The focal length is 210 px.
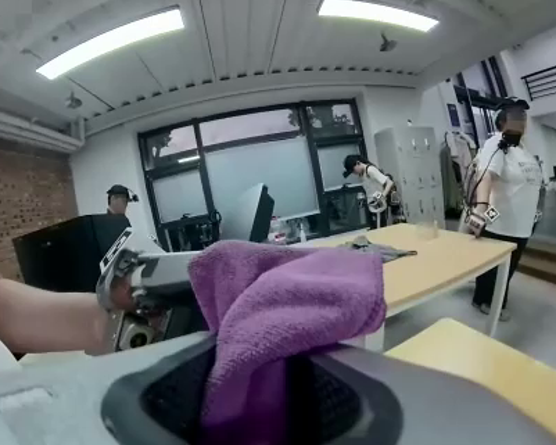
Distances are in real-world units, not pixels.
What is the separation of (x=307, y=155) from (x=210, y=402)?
3.31m

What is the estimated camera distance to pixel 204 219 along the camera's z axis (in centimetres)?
292.5

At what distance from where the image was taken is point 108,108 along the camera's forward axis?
2.14 m

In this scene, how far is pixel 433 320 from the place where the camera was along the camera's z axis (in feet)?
4.63

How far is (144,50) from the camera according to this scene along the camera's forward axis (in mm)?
1445

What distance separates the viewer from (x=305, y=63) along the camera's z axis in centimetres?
243.2

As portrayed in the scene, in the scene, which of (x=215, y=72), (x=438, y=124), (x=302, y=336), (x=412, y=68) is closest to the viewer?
(x=302, y=336)

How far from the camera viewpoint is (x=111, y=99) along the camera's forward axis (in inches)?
77.65

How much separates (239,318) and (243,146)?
3136 mm

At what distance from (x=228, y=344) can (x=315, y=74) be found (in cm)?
340.6

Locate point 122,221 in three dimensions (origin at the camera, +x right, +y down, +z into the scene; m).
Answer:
(-0.748, -0.015, 0.862)

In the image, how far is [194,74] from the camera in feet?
6.97

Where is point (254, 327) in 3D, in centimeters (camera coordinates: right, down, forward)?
(-0.9, 4.3, 7.9)

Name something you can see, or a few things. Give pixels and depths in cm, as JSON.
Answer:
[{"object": "cloth", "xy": [275, 308], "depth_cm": 8.5}]

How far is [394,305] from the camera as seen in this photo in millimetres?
655

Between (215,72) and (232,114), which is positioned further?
(232,114)

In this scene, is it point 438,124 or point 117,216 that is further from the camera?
point 438,124

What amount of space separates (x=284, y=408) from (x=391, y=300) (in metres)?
0.72
